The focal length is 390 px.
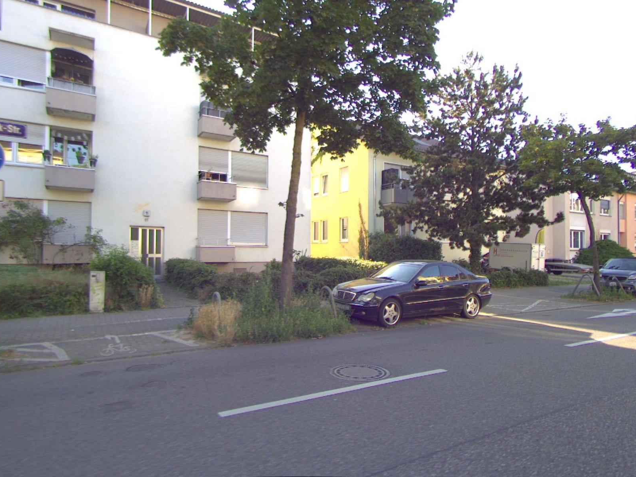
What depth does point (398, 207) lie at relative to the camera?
65.3 feet

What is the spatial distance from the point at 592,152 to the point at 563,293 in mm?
5524

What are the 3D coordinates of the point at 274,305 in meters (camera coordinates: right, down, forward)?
(-0.89, 1.31, 7.90)

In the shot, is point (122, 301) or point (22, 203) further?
point (22, 203)

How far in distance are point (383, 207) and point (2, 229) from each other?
16.4 metres

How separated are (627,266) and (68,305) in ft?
65.0

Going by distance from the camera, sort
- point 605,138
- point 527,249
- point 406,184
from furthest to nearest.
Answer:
point 527,249, point 406,184, point 605,138

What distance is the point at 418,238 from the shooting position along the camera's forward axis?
21447 millimetres

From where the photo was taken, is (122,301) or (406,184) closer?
(122,301)

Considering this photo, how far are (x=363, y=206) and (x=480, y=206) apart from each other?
6.60m

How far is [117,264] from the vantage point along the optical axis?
378 inches

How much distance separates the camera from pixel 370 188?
23645 mm

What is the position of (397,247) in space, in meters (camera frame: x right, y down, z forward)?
(4.22, 0.47, 21.04)

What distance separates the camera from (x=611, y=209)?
40427 mm

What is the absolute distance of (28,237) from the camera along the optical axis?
14.5m

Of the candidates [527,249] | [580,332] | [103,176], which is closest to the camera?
[580,332]

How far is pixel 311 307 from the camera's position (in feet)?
26.8

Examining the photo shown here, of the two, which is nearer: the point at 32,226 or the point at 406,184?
the point at 32,226

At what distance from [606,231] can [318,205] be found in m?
31.0

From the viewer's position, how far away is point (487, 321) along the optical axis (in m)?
9.05

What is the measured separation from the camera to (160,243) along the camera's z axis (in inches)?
677

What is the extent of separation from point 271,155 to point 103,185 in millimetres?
7921

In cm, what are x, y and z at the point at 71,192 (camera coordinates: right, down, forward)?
(-981, -176, 1526)
